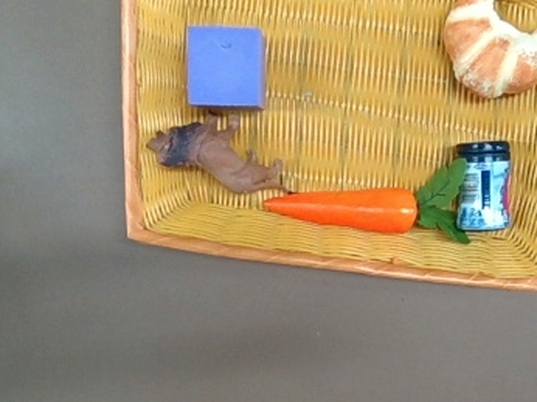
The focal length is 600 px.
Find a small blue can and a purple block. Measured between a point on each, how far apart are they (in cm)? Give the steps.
Small blue can: at (483, 205), depth ≈ 53.8 cm
Purple block: at (224, 58), depth ≈ 49.6 cm
Offset in the image plane ≈ 25.2 cm
Depth offset = 53.8 - 49.6 = 4.2 cm
Total distance = √(offset in the image plane² + depth offset²) = √(25.2² + 4.2²) = 25.5 cm
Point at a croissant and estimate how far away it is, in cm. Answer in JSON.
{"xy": [497, 58], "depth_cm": 50.8}
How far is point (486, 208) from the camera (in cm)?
53.7
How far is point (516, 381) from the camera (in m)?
0.620
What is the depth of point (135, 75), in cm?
50.1
